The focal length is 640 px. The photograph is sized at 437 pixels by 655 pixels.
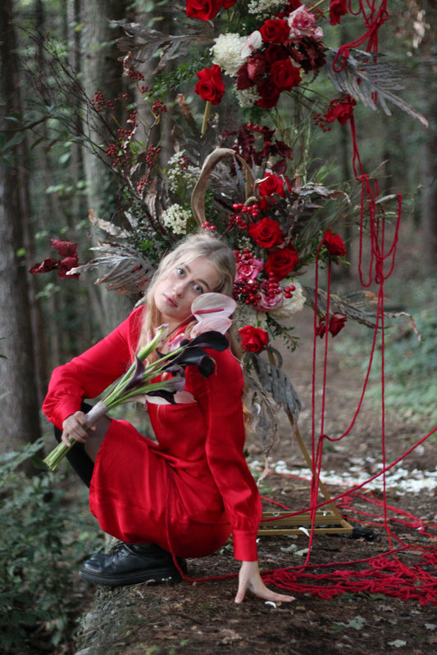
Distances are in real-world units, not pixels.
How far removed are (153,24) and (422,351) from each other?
5.64 m

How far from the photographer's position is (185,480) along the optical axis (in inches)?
97.3

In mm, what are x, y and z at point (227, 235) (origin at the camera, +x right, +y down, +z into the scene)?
(45, -460, 3217)

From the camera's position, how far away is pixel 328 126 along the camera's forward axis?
3188 millimetres

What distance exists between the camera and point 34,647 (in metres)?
3.72

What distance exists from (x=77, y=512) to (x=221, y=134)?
8.80ft

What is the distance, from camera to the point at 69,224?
7.78m

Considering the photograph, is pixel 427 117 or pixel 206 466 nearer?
pixel 206 466

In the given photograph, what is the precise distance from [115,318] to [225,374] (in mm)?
1964

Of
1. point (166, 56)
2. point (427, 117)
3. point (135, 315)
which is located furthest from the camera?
point (427, 117)

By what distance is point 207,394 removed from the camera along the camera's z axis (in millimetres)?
2381

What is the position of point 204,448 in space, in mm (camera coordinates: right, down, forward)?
(-54, 464, 2475)

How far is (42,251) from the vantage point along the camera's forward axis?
7289 millimetres

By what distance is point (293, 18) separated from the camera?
2.99 meters

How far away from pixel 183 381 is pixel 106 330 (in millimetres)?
2409

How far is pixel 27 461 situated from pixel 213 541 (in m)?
1.94

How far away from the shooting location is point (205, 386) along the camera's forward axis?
2381mm

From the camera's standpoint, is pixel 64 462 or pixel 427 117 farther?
pixel 427 117

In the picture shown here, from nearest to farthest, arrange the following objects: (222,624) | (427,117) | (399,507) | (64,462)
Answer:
(222,624) → (399,507) → (64,462) → (427,117)

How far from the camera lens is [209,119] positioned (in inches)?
129

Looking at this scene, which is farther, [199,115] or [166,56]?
[199,115]

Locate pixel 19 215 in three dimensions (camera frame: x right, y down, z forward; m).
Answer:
(-1.22, -0.68, 3.93)

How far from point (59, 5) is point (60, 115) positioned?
16.4 ft
